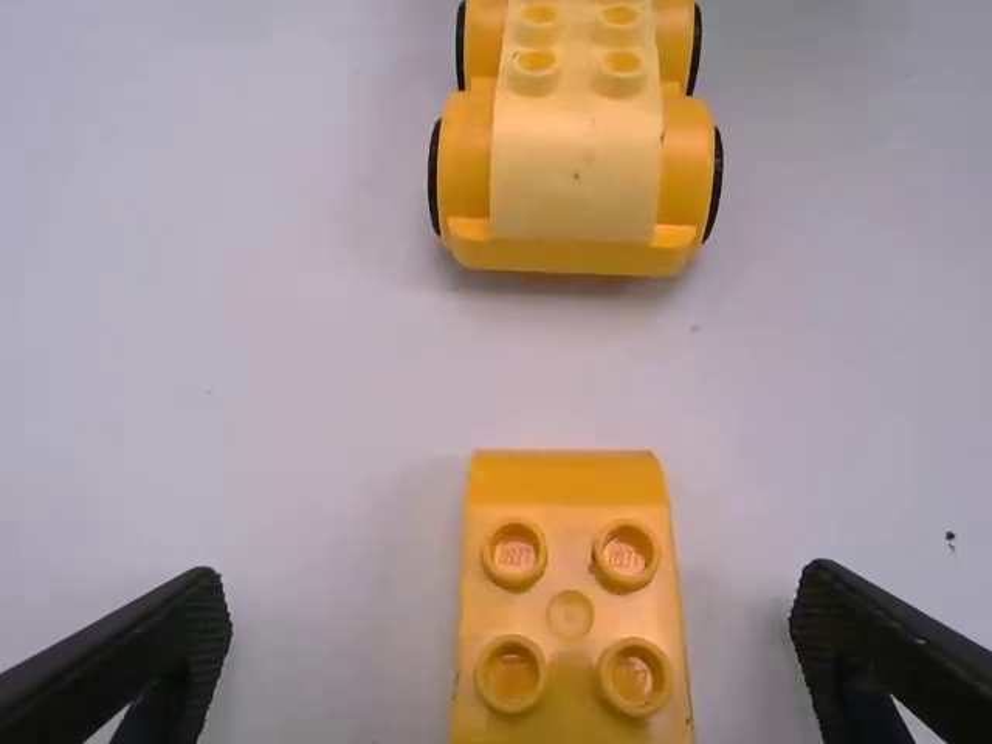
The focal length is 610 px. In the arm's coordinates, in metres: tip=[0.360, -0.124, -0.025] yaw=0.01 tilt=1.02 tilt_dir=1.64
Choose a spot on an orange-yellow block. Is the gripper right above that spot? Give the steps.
Orange-yellow block: at (572, 619)
Going straight down, the gripper lands at: (512, 597)
Gap right in the picture ≈ 0.009 m
Gap up in the picture ≈ -0.005 m
Picture right, in the arm's axes = (cos(yaw), sin(yaw)) = (cos(0.01), sin(0.01)) = (1.000, 0.010)
Picture up, in the arm's axes = (-sin(yaw), cos(yaw)) = (-0.010, 1.000)
Move = gap right · picture right + gap up · picture up = 0.009 · (1.000, 0.010) + (-0.005) · (-0.010, 1.000) = (0.009, -0.005) m
Target = tip + move = (0.360, -0.124) + (0.009, -0.005) = (0.369, -0.129) m
Distance to move = √(0.009² + (-0.005)²) = 0.010 m
Lined up (within 0.02 m)? 0.010 < 0.02, so yes
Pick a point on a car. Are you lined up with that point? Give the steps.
Car: at (574, 172)
Going straight down, the gripper lands at: (512, 597)
Gap right in the picture ≈ 0.014 m
Gap up in the picture ≈ 0.072 m
Picture right, in the arm's axes = (cos(yaw), sin(yaw)) = (cos(0.01), sin(0.01)) = (1.000, 0.010)
Picture up, in the arm's axes = (-sin(yaw), cos(yaw)) = (-0.010, 1.000)
Move = gap right · picture right + gap up · picture up = 0.014 · (1.000, 0.010) + 0.072 · (-0.010, 1.000) = (0.013, 0.072) m
Target = tip + move = (0.360, -0.124) + (0.013, 0.072) = (0.373, -0.052) m
Distance to move = √(0.013² + 0.072²) = 0.073 m
Lined up (within 0.02 m)? 0.073 ≥ 0.02, so no
